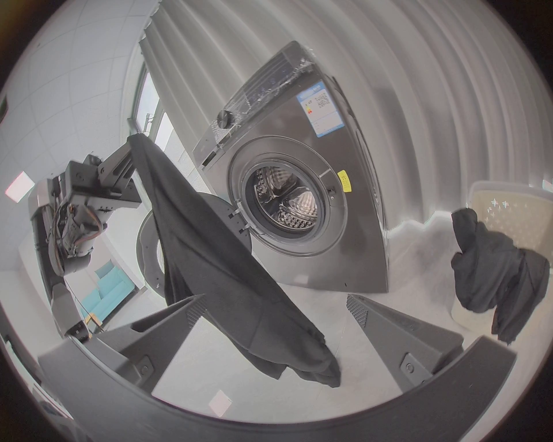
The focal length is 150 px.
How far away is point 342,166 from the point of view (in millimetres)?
322

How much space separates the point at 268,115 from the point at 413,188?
0.746 m

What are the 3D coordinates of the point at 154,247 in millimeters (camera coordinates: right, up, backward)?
(-432, -95, -435)

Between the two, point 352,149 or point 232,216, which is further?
point 232,216

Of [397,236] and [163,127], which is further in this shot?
[163,127]

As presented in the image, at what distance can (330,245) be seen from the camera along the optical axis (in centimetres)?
48.1

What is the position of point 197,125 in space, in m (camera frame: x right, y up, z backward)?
(-0.599, 0.726, -0.932)

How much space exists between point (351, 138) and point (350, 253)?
0.338 m

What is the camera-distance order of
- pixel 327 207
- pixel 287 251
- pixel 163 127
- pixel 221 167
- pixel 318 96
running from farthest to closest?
1. pixel 163 127
2. pixel 287 251
3. pixel 221 167
4. pixel 327 207
5. pixel 318 96

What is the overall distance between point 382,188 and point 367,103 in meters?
0.402

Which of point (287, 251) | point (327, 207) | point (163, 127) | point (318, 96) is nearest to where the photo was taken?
point (318, 96)

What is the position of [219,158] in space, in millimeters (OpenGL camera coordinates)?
(-210, 230, -508)

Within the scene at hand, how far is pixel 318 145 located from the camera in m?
0.323

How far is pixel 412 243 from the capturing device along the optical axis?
0.570m

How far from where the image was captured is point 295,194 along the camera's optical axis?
793 mm

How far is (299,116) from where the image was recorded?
304 mm

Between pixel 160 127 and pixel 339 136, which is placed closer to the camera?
pixel 339 136

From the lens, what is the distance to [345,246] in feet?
1.456

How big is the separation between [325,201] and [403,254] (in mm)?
520

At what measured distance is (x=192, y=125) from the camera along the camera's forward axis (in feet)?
3.107

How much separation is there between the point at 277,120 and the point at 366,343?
72.0 centimetres

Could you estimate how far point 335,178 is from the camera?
35.4 centimetres

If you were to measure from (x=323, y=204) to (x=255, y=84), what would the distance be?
0.373 meters
